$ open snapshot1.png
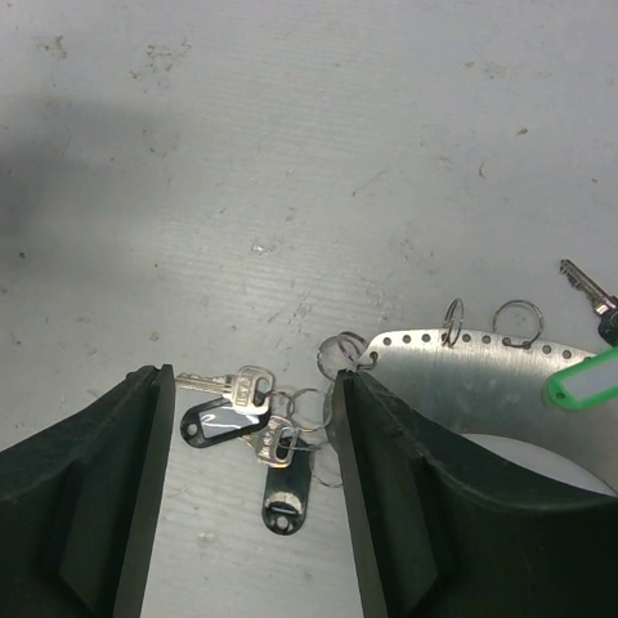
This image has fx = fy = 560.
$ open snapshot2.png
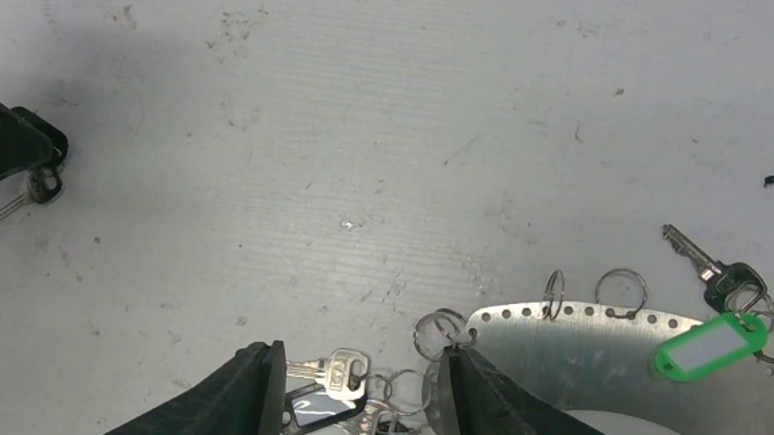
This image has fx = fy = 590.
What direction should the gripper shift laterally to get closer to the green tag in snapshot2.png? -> Right
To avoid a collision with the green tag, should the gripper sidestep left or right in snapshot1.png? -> Left
